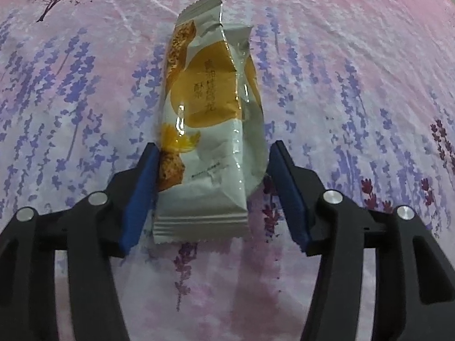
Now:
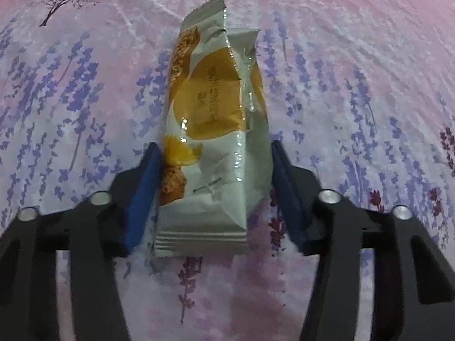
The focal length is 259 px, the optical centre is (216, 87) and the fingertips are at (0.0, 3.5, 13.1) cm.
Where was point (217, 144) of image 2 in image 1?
[215, 131]
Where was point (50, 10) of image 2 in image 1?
[47, 7]
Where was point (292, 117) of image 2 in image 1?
[283, 107]
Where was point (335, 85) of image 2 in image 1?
[326, 77]
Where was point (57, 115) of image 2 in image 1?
[54, 107]
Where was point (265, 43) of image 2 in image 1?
[257, 37]
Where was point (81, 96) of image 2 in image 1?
[78, 89]
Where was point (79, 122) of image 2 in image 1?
[76, 114]
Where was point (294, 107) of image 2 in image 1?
[286, 98]
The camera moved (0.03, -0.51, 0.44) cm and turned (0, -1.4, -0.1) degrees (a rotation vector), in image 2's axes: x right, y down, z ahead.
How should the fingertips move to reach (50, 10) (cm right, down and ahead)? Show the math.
Match in image 1: (47, 7)
Lens distortion: too large to triangulate
Depth by eye ~ 20.7 cm
Right of the camera ~ -16.2 cm
Down from the camera ~ -7.5 cm
Offset = (right, down, depth) - fingertips = (-16.2, -7.5, 20.7) - (0.0, 3.5, 13.1) = (-16.2, -11.0, 7.6) cm
Between the fingers? no
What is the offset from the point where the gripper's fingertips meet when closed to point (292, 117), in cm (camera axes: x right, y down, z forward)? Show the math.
Match in image 1: (283, 107)
Lens distortion: small
With the camera's turn undone = (283, 107) rotated by (0, 1.4, 0.1) degrees = (290, 107)
Disparity in y = 107 - 117 = -10 px
Pixels from centre = 107 - 87 = 20 px
Depth = (focal length * move down - pixels from centre * move ahead) / disparity = (259 * (-0.51) - 20 * 0.44) / (-10) = (-132.09 - 8.8) / (-10) = -140.89 / (-10) = 14.1 cm
Right of the camera ~ 4.3 cm
Down from the camera ~ 1.7 cm
Offset = (right, down, depth) - fingertips = (4.3, 1.7, 14.1) - (0.0, 3.5, 13.1) = (4.3, -1.8, 1.0) cm
Between the fingers? maybe
